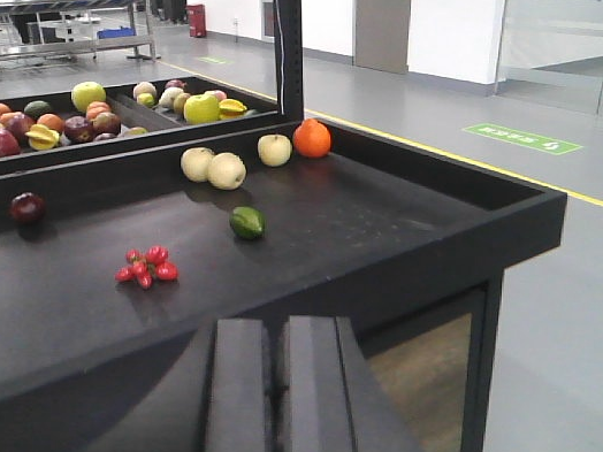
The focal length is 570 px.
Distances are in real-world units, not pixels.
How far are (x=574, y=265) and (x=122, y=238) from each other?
190.3 centimetres

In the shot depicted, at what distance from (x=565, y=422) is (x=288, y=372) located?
64.76 inches

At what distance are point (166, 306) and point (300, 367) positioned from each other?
2.400 ft

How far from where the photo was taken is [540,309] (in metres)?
2.010

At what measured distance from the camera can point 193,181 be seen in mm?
1278

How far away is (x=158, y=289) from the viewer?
84.5cm

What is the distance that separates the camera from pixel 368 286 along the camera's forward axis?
0.773 m

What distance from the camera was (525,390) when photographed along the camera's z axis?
64.33 inches

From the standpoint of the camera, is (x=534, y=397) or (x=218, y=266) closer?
(x=218, y=266)

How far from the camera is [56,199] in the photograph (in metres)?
1.185

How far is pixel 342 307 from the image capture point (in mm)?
758

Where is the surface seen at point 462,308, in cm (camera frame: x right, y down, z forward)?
(28.8, 14.9, 103.8)

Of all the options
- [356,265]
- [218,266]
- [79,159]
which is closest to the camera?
[356,265]

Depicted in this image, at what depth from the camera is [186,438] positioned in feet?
0.276

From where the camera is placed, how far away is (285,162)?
4.539ft

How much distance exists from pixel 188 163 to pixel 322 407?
118.9 centimetres

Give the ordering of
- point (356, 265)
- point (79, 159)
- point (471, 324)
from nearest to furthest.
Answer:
point (356, 265)
point (471, 324)
point (79, 159)

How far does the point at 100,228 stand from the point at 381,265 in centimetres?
56.5

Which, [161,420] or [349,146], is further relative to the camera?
[349,146]

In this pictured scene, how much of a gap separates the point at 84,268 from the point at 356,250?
0.446m

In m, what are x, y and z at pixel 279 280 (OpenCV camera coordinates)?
(-0.034, 0.082, 0.861)

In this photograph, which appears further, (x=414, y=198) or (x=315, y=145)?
(x=315, y=145)

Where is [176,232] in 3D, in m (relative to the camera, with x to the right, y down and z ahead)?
(-0.229, 0.013, 1.030)
